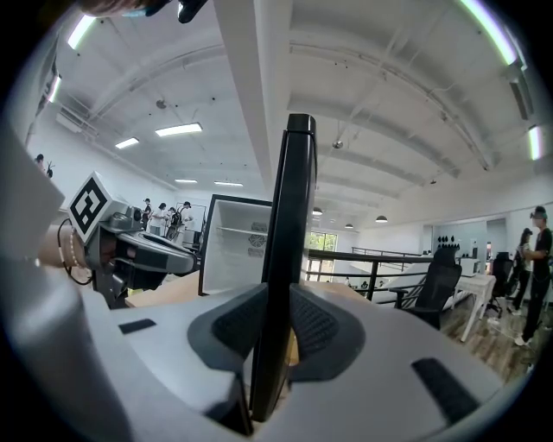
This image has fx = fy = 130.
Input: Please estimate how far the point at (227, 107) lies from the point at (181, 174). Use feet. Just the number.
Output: 15.0
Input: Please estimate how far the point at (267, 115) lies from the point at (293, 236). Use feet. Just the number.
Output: 4.8
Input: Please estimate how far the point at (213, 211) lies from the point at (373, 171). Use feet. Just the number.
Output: 16.9
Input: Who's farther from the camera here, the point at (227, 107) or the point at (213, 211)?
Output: point at (227, 107)
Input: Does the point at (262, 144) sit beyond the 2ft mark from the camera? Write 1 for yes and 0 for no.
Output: 1
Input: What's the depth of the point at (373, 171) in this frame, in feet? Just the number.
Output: 12.5
